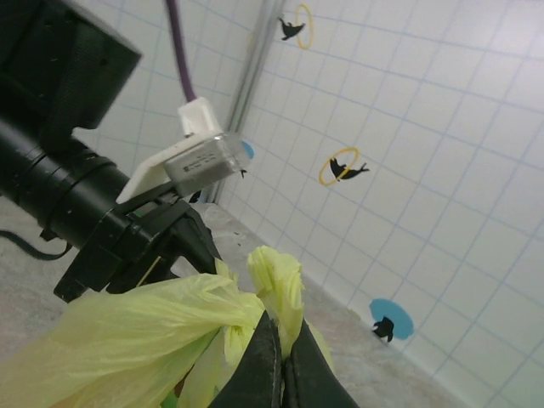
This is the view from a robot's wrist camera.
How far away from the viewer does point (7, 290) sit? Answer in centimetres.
41.1 centimetres

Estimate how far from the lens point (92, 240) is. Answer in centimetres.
17.7 centimetres

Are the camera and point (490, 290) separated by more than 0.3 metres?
yes

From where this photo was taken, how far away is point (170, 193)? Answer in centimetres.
22.5 centimetres

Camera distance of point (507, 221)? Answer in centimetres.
50.8 centimetres

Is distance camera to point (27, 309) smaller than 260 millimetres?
no

